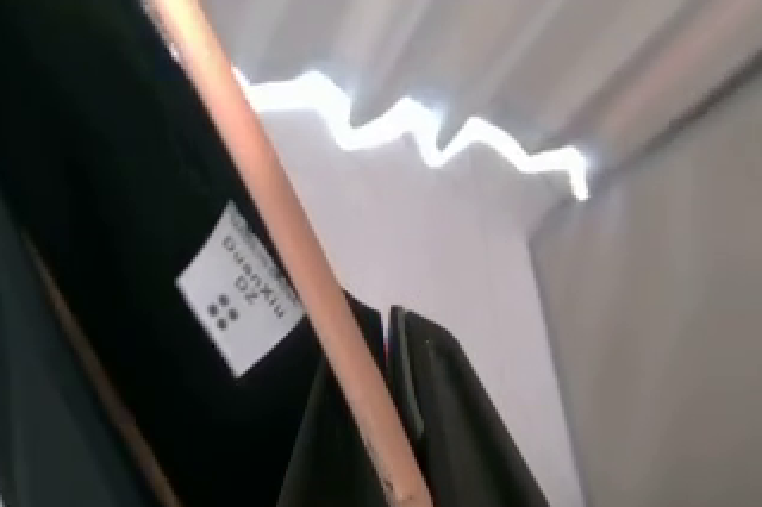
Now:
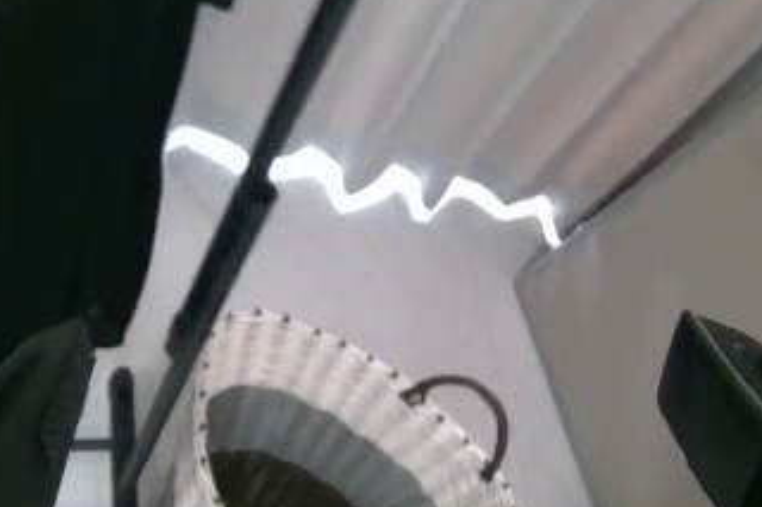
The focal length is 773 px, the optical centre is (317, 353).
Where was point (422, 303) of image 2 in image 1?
[421, 255]
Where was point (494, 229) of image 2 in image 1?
[515, 180]
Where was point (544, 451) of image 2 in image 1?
[536, 425]
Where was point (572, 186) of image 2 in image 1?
[606, 139]
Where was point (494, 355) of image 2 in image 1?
[493, 311]
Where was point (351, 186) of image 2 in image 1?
[356, 120]
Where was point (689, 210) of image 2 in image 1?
[721, 174]
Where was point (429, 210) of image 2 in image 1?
[441, 153]
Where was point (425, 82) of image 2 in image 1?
[438, 7]
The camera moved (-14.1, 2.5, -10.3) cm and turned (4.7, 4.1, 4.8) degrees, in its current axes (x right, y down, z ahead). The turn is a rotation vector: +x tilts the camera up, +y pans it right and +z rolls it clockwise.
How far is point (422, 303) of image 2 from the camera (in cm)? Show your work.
Same point in image 1: (421, 255)
Lens distortion: small
Corrected for the turn = (421, 255) rotated by (-4.7, -4.1, -4.8) degrees = (359, 313)
Shift in x = 359 − 422 = -63 px
Pixels from centre = 359 − 317 = 42 px
Depth = (focal length × move right − pixels from centre × move ahead) / shift = (773 × (-14.1) − 42 × (-10.3)) / (-63) = (-10899.3 − (-432.6)) / (-63) = -10466.7 / (-63) = 166.1 cm
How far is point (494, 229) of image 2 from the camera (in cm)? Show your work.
Same point in image 1: (515, 180)
Lens distortion: small
Corrected for the turn = (515, 180) rotated by (-4.7, -4.1, -4.8) degrees = (442, 234)
Shift in x = 442 − 494 = -52 px
Pixels from centre = 442 − 317 = 125 px
Depth = (focal length × move right − pixels from centre × move ahead) / shift = (773 × (-14.1) − 125 × (-10.3)) / (-52) = (-10899.3 − (-1287.5)) / (-52) = -9611.8 / (-52) = 184.8 cm
